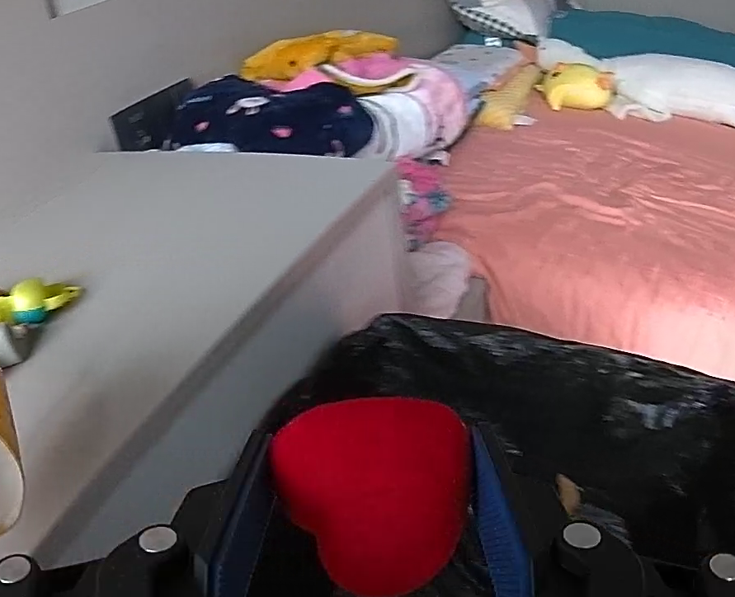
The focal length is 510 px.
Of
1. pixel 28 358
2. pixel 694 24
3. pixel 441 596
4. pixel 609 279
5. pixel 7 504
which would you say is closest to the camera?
pixel 7 504

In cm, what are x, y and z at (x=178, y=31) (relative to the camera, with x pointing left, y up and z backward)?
(31.5, 44.7, -71.9)

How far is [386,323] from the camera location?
1.323 ft

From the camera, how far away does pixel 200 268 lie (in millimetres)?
342

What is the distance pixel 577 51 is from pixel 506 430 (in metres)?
1.432

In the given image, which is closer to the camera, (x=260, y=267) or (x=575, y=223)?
(x=260, y=267)

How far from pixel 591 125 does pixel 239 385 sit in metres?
1.199

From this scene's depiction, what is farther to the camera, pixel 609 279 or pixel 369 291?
pixel 609 279

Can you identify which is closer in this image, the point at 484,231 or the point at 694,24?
the point at 484,231

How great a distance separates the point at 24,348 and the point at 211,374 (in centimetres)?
14.7

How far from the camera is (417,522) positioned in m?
0.098

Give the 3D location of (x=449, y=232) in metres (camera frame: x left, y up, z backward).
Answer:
(-0.136, 0.110, -0.834)

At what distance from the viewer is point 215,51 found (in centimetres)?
80.0

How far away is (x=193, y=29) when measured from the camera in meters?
0.744

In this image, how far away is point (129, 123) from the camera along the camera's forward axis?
0.685m

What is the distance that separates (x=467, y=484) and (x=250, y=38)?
96.5cm

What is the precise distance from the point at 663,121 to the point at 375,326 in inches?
48.35

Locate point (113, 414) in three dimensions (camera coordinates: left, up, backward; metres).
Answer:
(0.137, -0.061, -0.244)

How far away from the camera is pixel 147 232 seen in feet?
1.316

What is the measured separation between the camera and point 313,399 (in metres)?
0.361

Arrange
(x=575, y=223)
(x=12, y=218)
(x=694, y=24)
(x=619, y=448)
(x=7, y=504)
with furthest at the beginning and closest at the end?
(x=694, y=24), (x=575, y=223), (x=12, y=218), (x=619, y=448), (x=7, y=504)

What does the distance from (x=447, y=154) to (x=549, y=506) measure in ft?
3.401

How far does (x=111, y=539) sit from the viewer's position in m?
0.219
